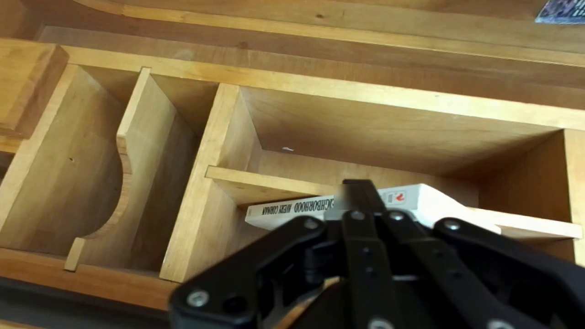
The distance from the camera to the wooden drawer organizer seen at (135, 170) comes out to 0.29 metres.
